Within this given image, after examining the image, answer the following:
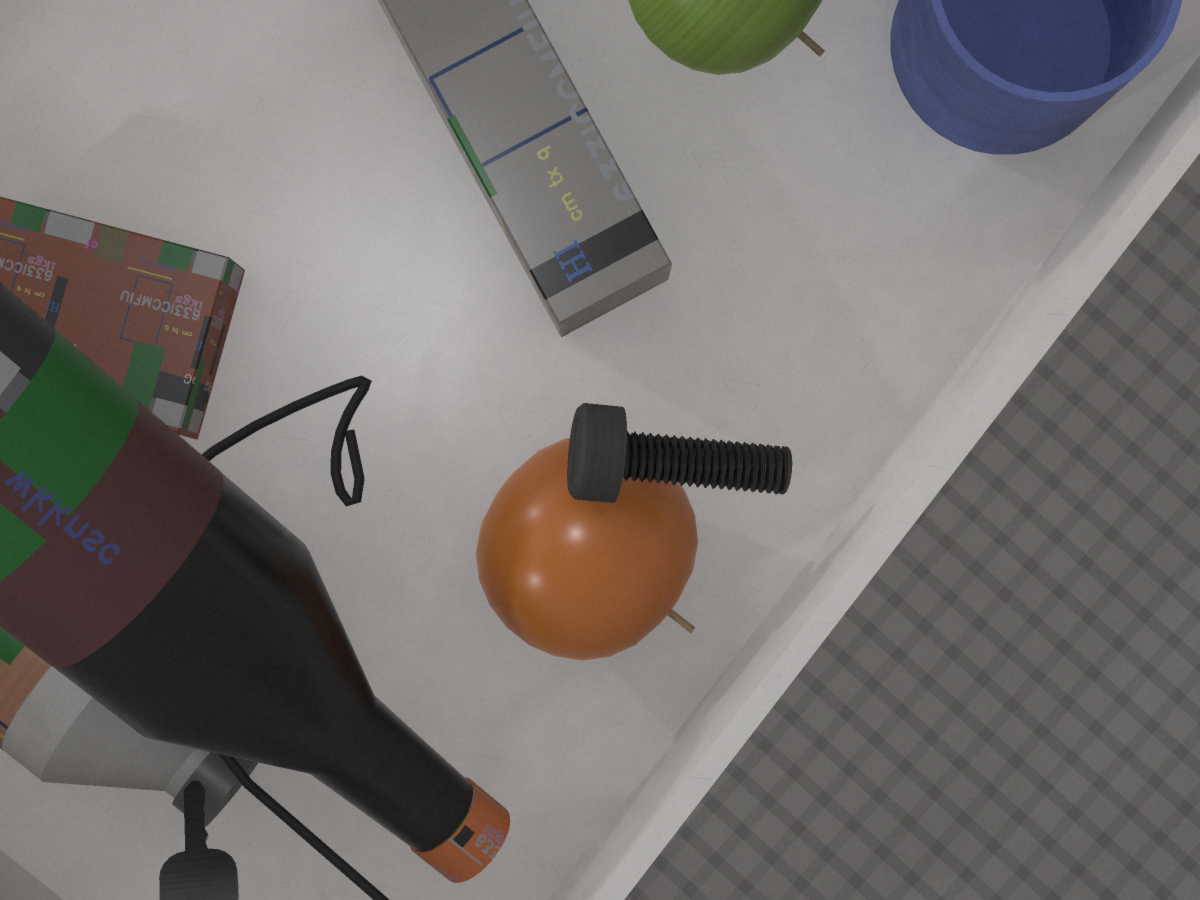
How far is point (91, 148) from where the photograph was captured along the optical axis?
0.677 meters

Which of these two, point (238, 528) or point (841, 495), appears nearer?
point (238, 528)

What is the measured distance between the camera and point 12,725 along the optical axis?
0.603 meters

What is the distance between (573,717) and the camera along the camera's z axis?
0.666 meters

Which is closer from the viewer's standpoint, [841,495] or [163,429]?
[163,429]

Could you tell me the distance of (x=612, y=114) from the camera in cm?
67.8

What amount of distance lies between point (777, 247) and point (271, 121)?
0.615 feet

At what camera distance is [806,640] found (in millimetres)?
551

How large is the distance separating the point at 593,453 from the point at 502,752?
14.4 centimetres

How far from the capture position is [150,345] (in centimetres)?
64.2

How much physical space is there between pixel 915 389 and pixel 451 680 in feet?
0.640

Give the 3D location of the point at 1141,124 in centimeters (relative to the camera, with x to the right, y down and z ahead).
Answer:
(19.5, -11.7, 67.8)

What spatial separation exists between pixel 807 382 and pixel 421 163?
0.523ft

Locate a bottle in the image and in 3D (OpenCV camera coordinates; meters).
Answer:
(196, 602), at (-0.115, 0.044, 0.539)

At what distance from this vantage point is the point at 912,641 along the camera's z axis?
67.1 cm

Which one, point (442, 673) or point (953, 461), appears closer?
point (953, 461)

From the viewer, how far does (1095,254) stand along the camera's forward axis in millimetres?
557

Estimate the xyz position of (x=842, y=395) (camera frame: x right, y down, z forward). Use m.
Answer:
(0.087, -0.019, 0.672)
